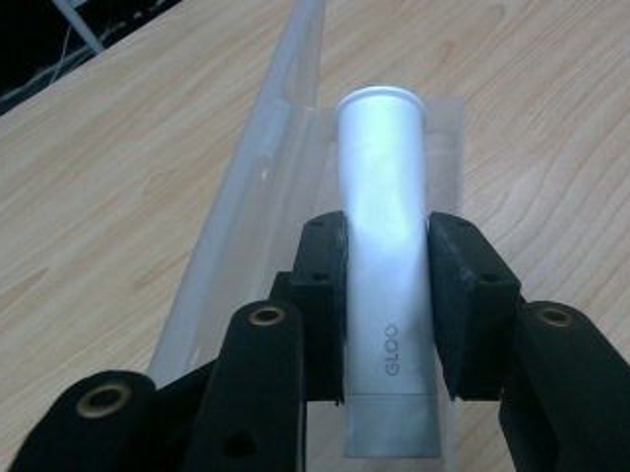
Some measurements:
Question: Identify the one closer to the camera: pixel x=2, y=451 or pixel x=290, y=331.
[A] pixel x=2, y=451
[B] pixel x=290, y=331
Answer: [B] pixel x=290, y=331

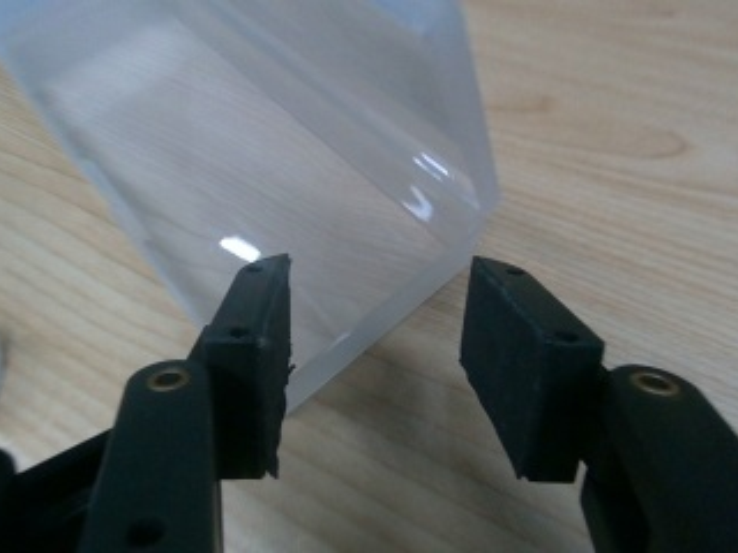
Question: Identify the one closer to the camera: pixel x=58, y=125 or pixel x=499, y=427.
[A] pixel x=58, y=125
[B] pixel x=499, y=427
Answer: [B] pixel x=499, y=427

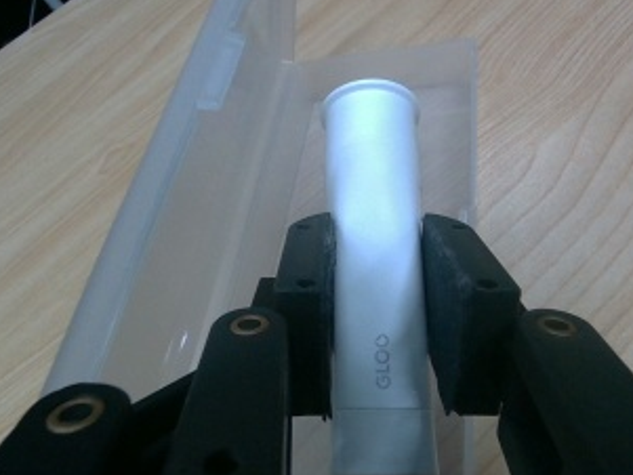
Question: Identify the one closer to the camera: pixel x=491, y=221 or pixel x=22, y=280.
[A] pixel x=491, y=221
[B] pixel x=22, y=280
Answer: [A] pixel x=491, y=221

